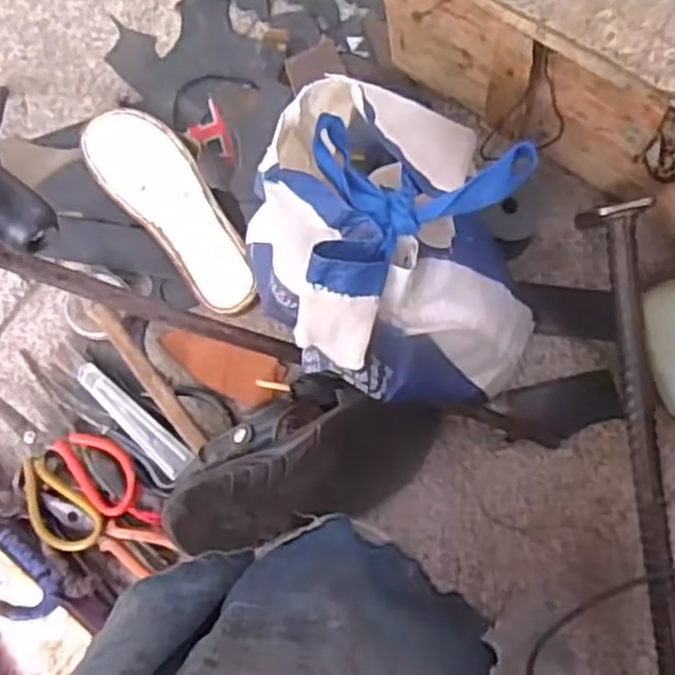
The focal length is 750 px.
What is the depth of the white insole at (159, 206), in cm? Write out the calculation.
Edge pixels: (93, 118), (253, 304)
True span ≈ 23.2 cm
Apparent span = √((253 - 93)² + (304 - 118)²) = 245 px
Depth = focal length × true span / apparent span = 750 × 23.2 / 245 = 71.0 cm
